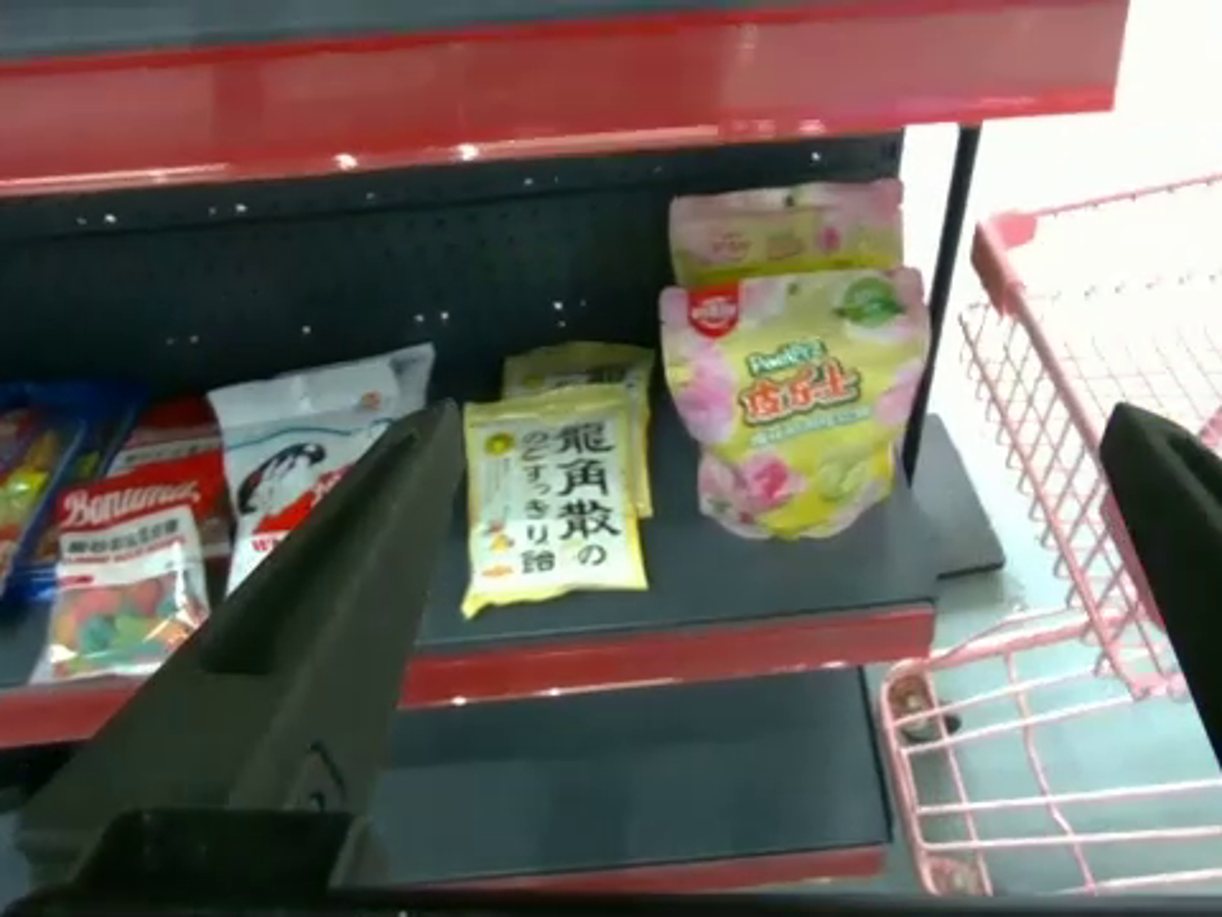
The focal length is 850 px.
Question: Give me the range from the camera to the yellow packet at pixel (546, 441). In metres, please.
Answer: 0.666 metres

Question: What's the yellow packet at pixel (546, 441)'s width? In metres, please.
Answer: 0.120 metres

